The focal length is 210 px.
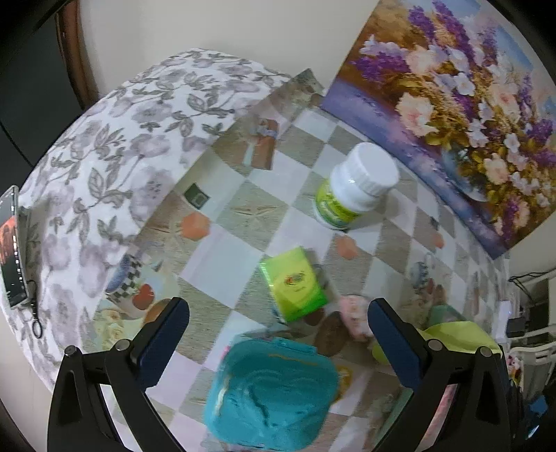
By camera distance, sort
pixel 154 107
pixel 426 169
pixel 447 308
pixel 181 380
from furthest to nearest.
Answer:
1. pixel 426 169
2. pixel 154 107
3. pixel 447 308
4. pixel 181 380

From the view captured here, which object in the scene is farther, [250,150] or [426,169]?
[426,169]

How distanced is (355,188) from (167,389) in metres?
0.272

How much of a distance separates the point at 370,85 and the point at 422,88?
93 millimetres

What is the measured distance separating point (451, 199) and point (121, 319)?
0.575 m

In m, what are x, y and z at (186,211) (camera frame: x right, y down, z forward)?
(-0.095, -0.029, 0.209)

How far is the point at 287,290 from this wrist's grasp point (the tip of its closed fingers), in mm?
68

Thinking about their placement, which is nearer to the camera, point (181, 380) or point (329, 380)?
point (329, 380)

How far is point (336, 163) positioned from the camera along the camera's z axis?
296mm

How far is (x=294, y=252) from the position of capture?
210mm

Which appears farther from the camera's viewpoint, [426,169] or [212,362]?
[426,169]

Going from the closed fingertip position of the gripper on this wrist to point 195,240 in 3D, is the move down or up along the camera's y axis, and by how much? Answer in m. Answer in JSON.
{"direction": "up", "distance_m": 0.033}

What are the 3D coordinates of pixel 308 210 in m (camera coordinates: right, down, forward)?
(0.038, -0.035, 0.257)

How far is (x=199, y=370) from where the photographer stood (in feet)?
0.566

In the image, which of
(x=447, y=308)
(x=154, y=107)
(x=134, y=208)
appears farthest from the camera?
(x=154, y=107)

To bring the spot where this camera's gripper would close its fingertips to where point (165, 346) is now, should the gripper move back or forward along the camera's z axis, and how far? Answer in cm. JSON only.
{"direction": "back", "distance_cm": 5.3}

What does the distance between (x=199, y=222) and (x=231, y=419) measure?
0.184m

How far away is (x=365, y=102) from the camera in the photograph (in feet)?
0.959

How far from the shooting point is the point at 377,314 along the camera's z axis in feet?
0.317

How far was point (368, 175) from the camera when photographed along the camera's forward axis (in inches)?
6.38

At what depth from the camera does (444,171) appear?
0.305 metres

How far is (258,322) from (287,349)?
85mm

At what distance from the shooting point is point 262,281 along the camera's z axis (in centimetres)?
21.8

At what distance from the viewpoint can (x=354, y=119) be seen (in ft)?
1.068

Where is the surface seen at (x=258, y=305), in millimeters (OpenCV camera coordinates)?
(-19, 67, 209)

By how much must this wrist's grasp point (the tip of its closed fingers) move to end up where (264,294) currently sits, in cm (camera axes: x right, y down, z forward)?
(-1.3, 2.2, 8.4)

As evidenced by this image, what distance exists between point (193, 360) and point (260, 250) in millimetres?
137
